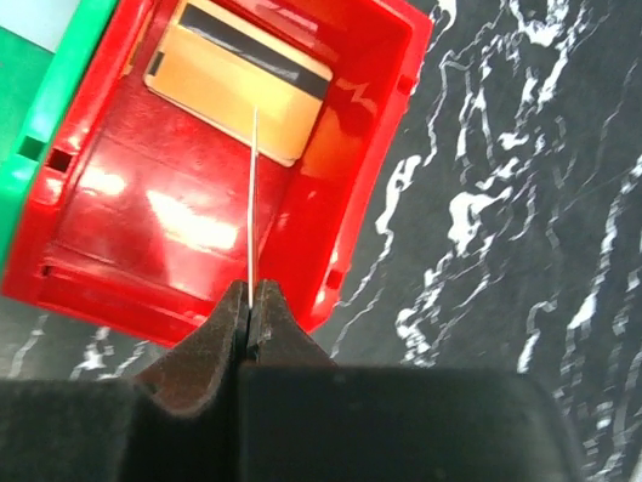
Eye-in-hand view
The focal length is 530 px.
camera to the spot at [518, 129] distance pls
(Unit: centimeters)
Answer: 35.8 centimeters.
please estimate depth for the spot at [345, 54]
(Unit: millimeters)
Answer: 274 millimeters.
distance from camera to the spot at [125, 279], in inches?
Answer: 9.4 inches.
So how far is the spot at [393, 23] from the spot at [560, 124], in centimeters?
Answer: 19.5 centimeters.
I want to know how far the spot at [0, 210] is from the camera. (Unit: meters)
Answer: 0.171 meters.
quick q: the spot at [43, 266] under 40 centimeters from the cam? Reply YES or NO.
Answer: YES.
